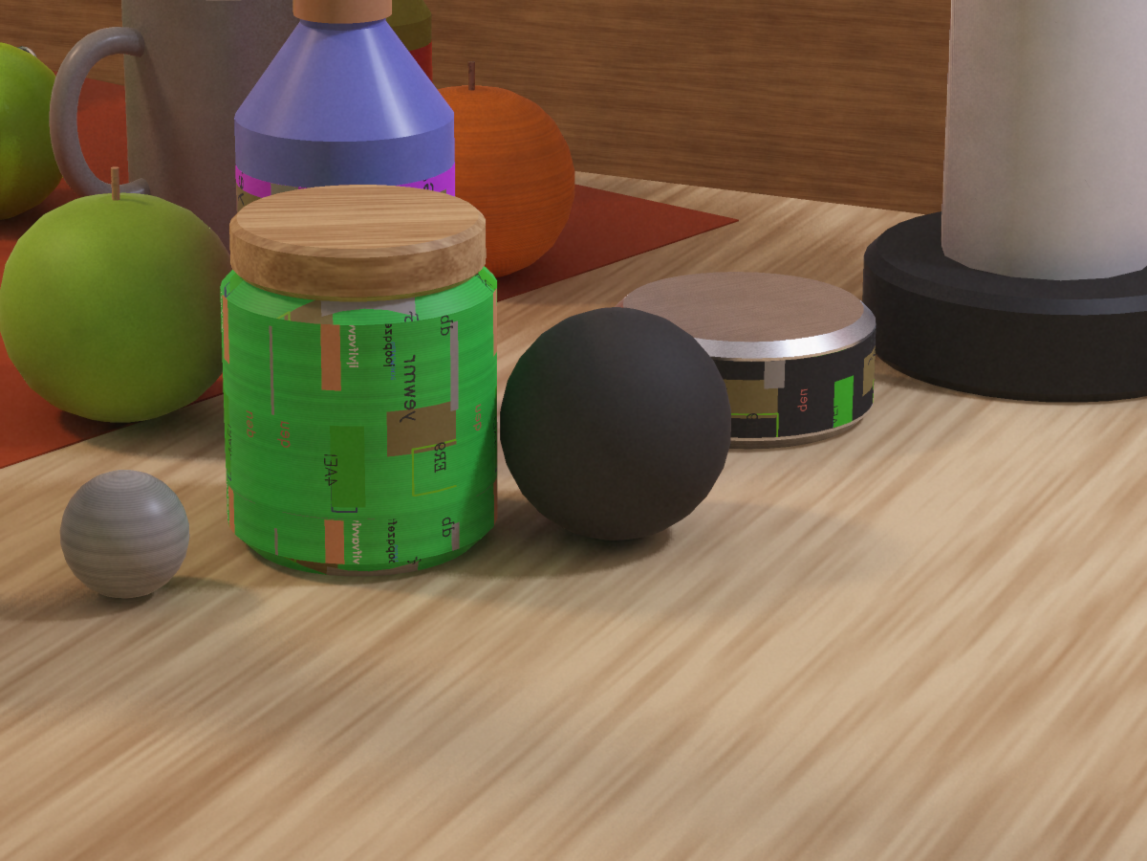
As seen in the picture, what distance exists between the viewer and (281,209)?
91.3 centimetres

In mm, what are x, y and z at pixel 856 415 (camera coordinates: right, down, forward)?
(90, -5, 1023)

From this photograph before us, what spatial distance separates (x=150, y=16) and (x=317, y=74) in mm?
225

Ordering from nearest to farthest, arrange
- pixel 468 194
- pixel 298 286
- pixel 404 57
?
pixel 298 286, pixel 404 57, pixel 468 194

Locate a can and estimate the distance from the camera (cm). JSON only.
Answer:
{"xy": [775, 350], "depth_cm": 99.9}

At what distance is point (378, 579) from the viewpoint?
0.91 meters

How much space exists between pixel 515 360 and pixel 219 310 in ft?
0.41

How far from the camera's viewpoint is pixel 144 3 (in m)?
1.18

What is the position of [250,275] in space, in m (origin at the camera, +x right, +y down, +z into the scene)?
(-0.089, -0.042, 0.890)

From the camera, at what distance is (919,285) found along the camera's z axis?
1.06 m

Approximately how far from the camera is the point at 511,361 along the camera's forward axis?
3.589ft

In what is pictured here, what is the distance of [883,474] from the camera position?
0.99 m

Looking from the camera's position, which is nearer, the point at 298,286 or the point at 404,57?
the point at 298,286

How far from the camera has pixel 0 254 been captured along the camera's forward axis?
121.0 cm

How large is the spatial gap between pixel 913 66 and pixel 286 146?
121.82 inches

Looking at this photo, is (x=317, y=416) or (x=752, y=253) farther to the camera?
(x=752, y=253)

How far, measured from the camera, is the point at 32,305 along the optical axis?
1.00 m

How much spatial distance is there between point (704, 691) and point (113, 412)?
260 millimetres
